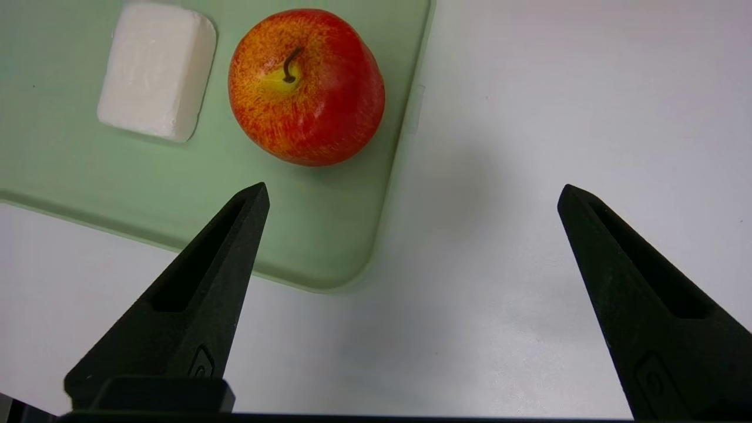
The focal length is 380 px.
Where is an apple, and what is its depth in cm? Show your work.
Position in the image: (307, 89)
Endpoints: (258, 23), (353, 155)
Size in pixels = sqrt((353 - 258)**2 + (155 - 23)**2) = 163 px
Actual size ~ 8.0 cm
Depth = focal length * actual size / size in pixels = 380 * 8.0 / 163 = 18.7 cm
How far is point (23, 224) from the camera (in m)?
0.29
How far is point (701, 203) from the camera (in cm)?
20.9
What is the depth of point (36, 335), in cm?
28.3
